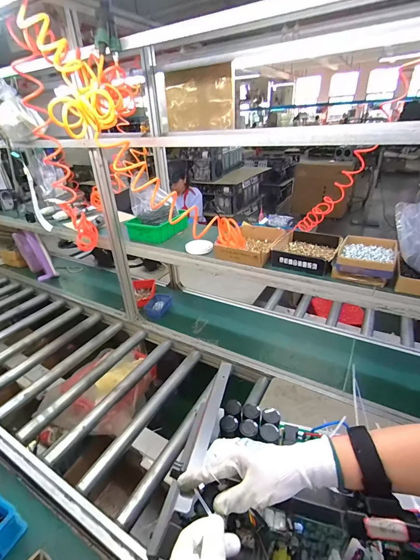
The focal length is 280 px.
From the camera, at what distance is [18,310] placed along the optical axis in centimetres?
156.6

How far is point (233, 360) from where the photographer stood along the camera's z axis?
1.12m

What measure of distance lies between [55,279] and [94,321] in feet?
1.79

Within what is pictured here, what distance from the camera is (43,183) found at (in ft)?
5.91

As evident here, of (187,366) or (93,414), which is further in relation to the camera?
(187,366)

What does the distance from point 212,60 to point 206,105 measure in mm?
370

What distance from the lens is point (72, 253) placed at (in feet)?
7.21

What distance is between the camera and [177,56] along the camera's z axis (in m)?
1.25

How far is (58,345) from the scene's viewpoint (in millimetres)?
1327

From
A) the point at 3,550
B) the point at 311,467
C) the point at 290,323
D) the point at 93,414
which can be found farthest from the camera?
the point at 290,323

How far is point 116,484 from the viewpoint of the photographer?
143.6 centimetres

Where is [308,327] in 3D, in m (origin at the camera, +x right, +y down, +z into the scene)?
(0.443, 0.216, 1.277)

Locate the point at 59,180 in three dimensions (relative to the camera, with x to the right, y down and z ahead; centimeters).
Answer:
(-95.4, -62.4, 181.4)

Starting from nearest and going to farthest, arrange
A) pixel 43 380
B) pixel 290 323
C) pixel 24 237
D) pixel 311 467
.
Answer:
pixel 311 467 < pixel 43 380 < pixel 290 323 < pixel 24 237

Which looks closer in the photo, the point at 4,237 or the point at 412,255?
the point at 412,255

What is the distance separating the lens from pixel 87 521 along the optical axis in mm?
669

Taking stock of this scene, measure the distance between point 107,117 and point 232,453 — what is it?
2.617 feet

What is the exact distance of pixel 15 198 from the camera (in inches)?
68.62

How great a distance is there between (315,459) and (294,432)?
0.25 m

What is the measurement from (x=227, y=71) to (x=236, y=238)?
65.6cm

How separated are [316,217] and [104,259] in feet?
4.51

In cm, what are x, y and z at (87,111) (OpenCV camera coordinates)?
(-28.2, -38.4, 66.2)

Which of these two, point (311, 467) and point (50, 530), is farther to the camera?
point (50, 530)
